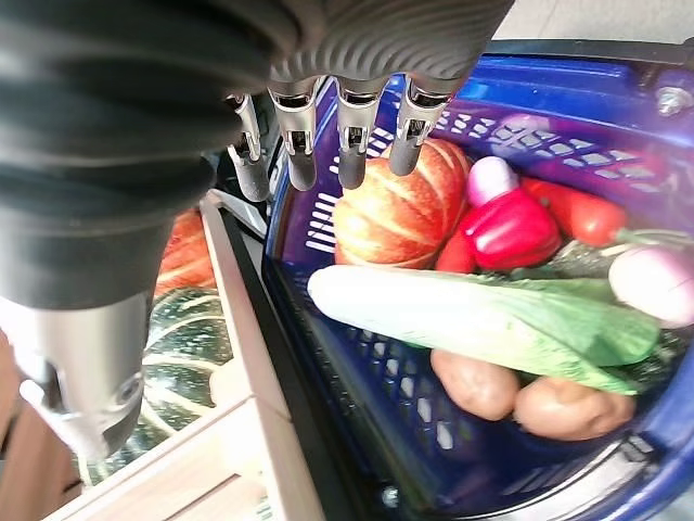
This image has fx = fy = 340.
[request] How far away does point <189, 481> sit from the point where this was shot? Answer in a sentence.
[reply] Along the camera's viewing axis, point <189, 481> is 0.286 m out.
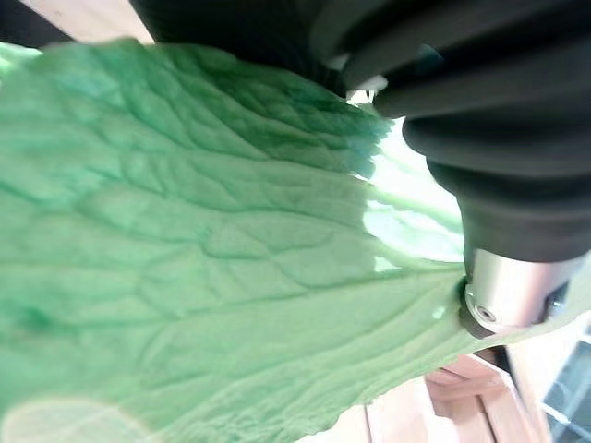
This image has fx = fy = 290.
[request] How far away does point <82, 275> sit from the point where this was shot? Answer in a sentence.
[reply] Along the camera's viewing axis, point <82, 275> is 0.063 m out.
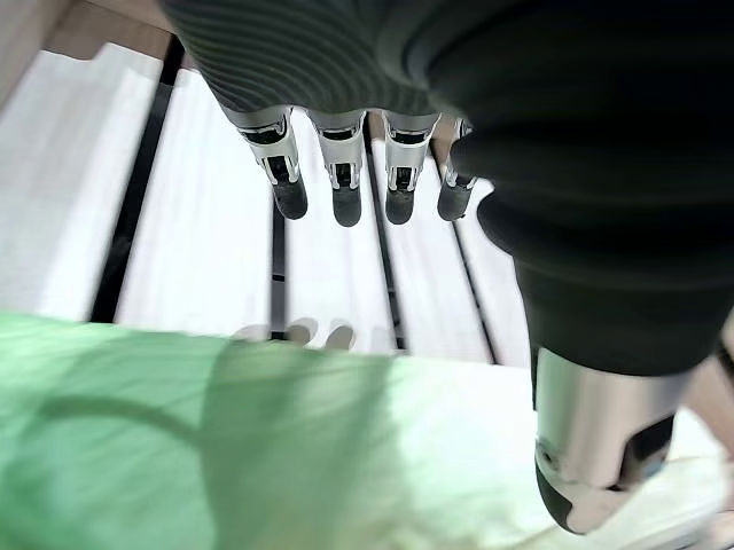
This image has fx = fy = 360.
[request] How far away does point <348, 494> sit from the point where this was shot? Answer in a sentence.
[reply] Along the camera's viewing axis, point <348, 494> is 0.173 m out.
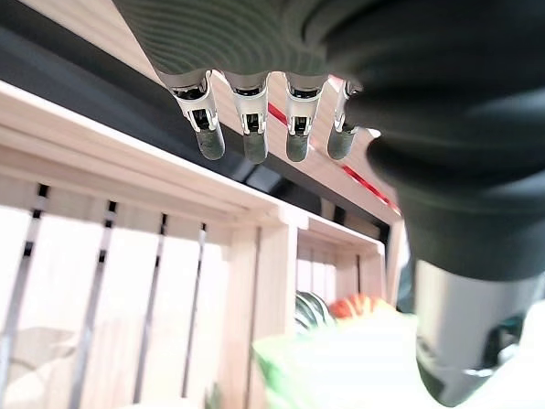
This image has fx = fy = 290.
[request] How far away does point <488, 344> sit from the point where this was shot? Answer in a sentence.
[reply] Along the camera's viewing axis, point <488, 344> is 0.079 m out.
